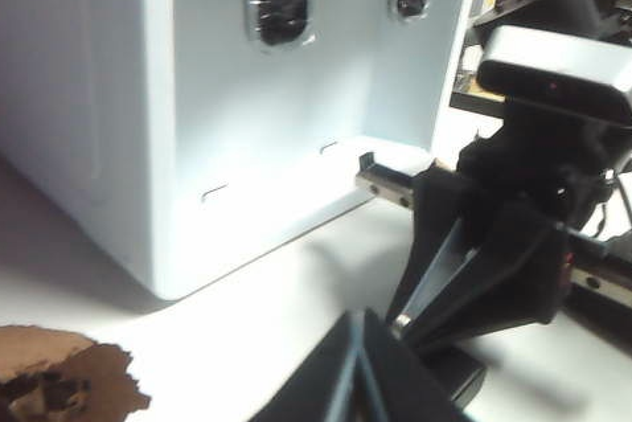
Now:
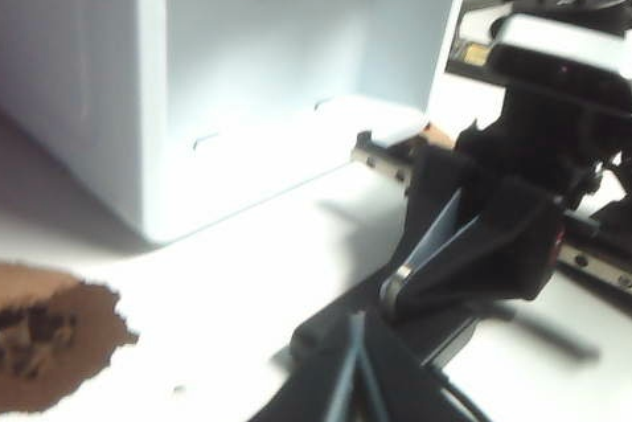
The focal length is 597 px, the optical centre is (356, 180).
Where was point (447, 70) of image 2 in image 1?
[451, 105]
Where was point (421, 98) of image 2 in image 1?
[424, 135]
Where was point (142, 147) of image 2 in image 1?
[150, 210]
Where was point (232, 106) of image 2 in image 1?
[239, 158]
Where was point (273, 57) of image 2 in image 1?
[278, 108]
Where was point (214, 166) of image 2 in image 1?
[223, 218]
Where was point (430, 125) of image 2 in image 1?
[435, 161]
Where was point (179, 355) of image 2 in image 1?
[191, 419]
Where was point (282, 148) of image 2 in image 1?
[290, 196]
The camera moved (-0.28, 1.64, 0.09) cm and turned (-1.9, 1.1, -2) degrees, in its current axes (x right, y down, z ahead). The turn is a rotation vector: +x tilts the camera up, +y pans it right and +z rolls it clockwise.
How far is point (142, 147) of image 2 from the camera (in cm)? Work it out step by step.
Same point in image 1: (150, 210)
Lens distortion: small
With the camera's turn undone = (150, 210) rotated by (1.9, -1.1, 2) degrees = (137, 183)
Disparity in y = 183 − 147 = 36 px
Pixels from centre = 183 − 180 = 3 px
Depth = (focal length × move down − pixels from centre × move ahead) / disparity = (597 × 1.64 − 3 × 0.09) / 36 = (979.08 − 0.27) / 36 = 978.81 / 36 = 27.2 cm
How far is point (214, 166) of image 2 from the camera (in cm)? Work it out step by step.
Same point in image 1: (223, 218)
Lens distortion: small
With the camera's turn undone = (223, 218) rotated by (1.9, -1.1, 2) degrees = (210, 193)
Disparity in y = 193 − 166 = 27 px
Pixels from centre = 193 − 180 = 13 px
Depth = (focal length × move down − pixels from centre × move ahead) / disparity = (597 × 1.64 − 13 × 0.09) / 27 = (979.08 − 1.17) / 27 = 977.91 / 27 = 36.2 cm
